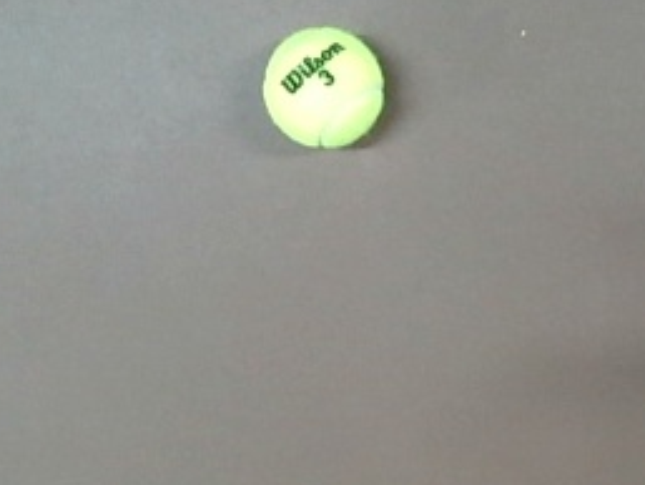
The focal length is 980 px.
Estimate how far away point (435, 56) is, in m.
0.591
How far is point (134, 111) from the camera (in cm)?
59.8
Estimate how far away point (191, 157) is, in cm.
60.4
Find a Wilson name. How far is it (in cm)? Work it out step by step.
Location: (325, 89)
Edges: (262, 87), (385, 87)
Apparent span = 385 - 262 = 123 px
Actual span ≈ 6.9 cm
Depth = focal length * actual span / apparent span = 980 * 6.9 / 123 = 55.0 cm
